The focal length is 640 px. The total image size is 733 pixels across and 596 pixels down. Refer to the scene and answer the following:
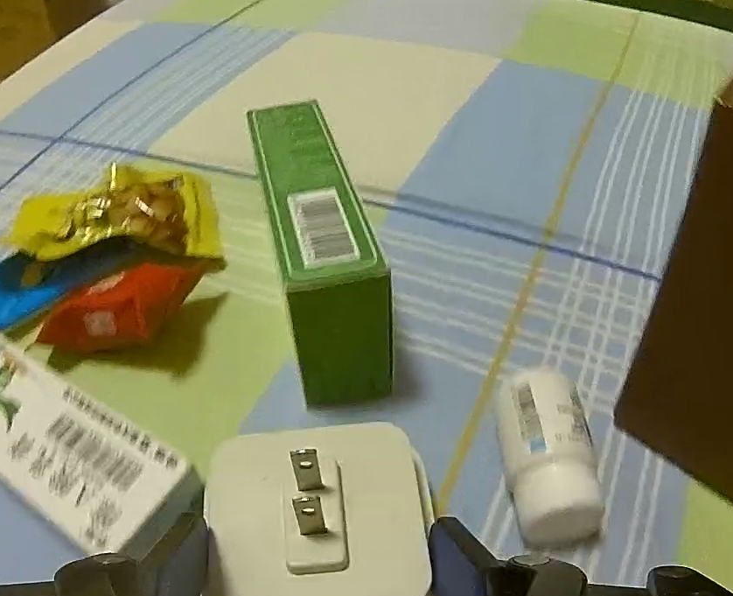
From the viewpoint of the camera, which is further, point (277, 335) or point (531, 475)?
point (277, 335)

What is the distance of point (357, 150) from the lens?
326 millimetres

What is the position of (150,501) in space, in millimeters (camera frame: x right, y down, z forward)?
(-57, 53, 160)

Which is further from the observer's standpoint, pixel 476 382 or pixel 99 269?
pixel 99 269

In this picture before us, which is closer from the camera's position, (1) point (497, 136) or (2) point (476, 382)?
(2) point (476, 382)

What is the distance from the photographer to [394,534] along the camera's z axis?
134mm

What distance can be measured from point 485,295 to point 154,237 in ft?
0.448

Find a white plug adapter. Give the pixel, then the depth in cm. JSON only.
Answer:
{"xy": [322, 522], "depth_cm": 13.1}

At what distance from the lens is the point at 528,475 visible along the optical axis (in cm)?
17.0

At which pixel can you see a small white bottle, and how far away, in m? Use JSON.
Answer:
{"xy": [549, 461], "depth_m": 0.169}

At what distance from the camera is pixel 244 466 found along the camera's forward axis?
14.5 centimetres

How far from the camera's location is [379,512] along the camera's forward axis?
138 millimetres

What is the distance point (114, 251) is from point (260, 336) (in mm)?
79

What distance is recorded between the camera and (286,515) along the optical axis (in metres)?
0.136

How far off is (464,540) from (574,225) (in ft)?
0.639

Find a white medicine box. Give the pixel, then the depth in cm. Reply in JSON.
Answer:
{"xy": [42, 444], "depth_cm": 17.4}

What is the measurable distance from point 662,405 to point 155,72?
0.379m

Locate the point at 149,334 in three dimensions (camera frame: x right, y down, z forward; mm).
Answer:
(-76, 12, 222)

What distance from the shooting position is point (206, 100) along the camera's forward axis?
37.7 cm

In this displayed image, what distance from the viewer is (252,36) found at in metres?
0.444
